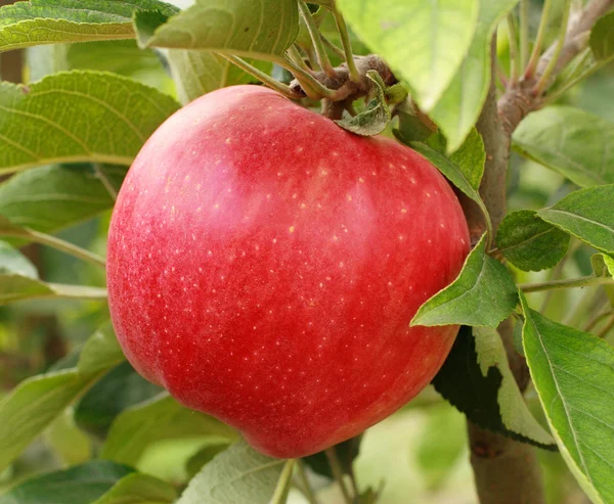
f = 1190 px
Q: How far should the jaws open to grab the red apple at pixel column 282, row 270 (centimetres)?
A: approximately 7.1 cm
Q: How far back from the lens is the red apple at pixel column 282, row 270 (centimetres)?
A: approximately 22.2 cm
